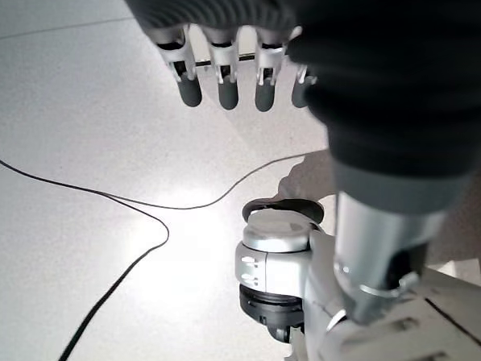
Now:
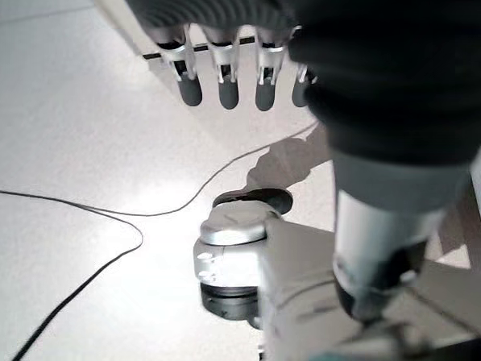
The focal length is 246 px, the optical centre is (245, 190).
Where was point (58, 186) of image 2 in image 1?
[103, 181]
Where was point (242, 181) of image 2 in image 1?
[273, 189]
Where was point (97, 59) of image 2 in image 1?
[147, 65]
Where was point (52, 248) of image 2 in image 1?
[93, 238]
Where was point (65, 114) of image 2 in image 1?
[115, 115]
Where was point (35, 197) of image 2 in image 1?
[81, 189]
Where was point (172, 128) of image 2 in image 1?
[210, 133]
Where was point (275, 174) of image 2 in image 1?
[307, 185]
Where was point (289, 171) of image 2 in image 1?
[322, 183]
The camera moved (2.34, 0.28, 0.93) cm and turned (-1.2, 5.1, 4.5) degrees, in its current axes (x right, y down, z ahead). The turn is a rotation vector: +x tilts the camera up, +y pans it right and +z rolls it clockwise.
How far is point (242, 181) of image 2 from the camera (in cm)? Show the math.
Same point in image 1: (273, 189)
Lens distortion: small
Without the rotation = (273, 189) rotated by (1.2, -5.1, -4.5) degrees = (251, 183)
Parallax in x = 251 - 242 = 9 px, too small to triangulate
Depth by eye: about 60.2 cm
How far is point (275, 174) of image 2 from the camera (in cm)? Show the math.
Same point in image 1: (307, 185)
Lens distortion: small
Without the rotation = (307, 185) rotated by (1.2, -5.1, -4.5) degrees = (283, 176)
Parallax in x = 283 - 275 = 8 px, too small to triangulate
Depth by eye: about 60.7 cm
